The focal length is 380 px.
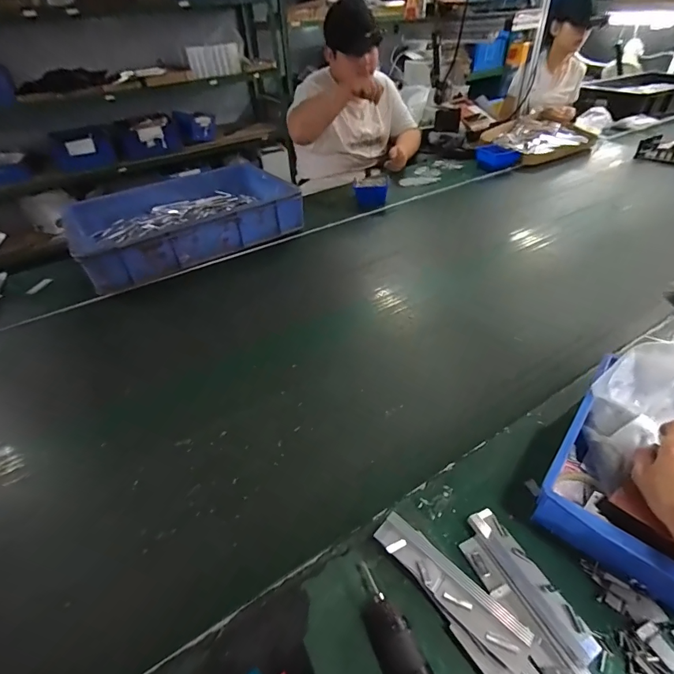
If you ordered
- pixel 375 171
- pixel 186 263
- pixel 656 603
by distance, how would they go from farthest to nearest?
1. pixel 375 171
2. pixel 186 263
3. pixel 656 603

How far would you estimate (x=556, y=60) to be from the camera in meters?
1.797

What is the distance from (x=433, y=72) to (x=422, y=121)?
31.6cm

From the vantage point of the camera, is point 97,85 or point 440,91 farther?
point 97,85

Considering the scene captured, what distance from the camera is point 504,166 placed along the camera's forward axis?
147.4 cm

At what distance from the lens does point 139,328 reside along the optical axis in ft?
2.976

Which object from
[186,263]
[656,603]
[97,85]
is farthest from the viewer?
[97,85]

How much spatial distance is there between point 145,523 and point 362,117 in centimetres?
152.7

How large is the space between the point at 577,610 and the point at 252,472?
0.428 metres

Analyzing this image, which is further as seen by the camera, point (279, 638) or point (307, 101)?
point (307, 101)

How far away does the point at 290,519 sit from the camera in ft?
1.667

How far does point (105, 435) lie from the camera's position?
2.268 feet

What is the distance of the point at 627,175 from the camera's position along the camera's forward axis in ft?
4.604

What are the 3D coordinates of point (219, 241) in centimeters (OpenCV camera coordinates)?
(-31.5, -25.6, 101.0)

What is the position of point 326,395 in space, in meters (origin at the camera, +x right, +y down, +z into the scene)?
(-0.019, 0.103, 0.662)

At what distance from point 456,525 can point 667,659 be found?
220 millimetres

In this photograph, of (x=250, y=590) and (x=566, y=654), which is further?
(x=250, y=590)

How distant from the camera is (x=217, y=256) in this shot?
103.5cm

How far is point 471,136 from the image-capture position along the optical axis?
160.8 cm

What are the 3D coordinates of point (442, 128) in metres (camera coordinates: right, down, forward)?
(0.461, -0.910, 1.647)

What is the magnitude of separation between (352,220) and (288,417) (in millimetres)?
795

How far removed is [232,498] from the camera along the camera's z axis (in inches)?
20.66

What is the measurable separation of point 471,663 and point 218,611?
10.95 inches
